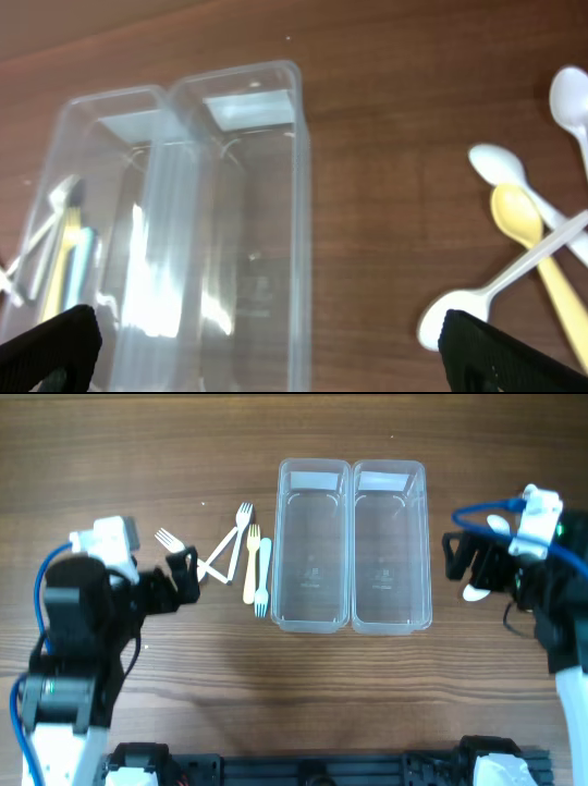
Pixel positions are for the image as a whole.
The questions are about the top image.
the yellow spoon @ [534, 233] forward separation from the fingertips along the tool axis ... 7.2 inches
end effector lateral offset to the yellow spoon @ [534, 233] ... right by 8.6 inches
